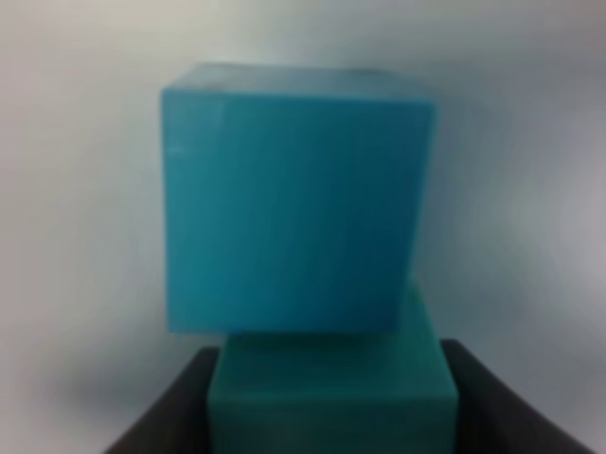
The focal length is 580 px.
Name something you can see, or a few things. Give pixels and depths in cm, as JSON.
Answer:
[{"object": "teal cube", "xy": [331, 395], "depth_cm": 10.6}]

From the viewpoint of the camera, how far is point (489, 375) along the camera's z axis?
0.114m

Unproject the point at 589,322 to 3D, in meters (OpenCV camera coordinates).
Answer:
(0.072, 0.024, 0.147)

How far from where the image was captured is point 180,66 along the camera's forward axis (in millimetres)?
117

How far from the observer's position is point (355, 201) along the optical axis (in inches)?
3.72

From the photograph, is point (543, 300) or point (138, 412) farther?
point (543, 300)

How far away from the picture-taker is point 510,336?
14.7cm

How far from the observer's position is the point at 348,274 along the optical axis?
100 millimetres

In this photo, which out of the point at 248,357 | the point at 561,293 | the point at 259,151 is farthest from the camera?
the point at 561,293

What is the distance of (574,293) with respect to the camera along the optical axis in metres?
0.143

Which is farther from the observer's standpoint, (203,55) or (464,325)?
(464,325)

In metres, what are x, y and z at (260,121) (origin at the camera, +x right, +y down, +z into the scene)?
(-0.007, -0.016, 0.088)

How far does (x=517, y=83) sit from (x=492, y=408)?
0.067 metres

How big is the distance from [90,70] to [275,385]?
0.071 meters

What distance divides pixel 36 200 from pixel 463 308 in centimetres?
10.2

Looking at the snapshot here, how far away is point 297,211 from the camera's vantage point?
9.4 cm

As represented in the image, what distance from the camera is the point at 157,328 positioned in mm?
140

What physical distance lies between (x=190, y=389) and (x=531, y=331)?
0.087 meters
